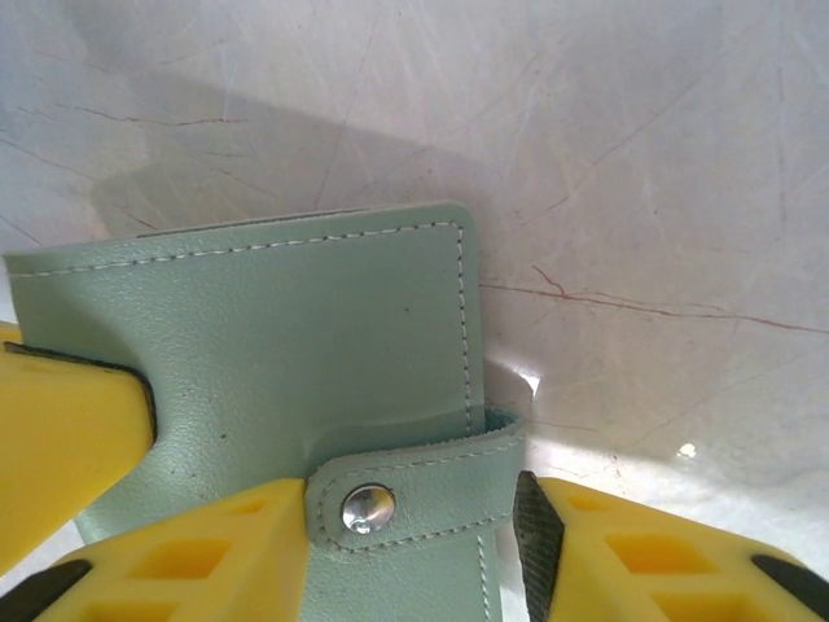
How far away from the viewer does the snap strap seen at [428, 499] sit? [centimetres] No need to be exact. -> 9
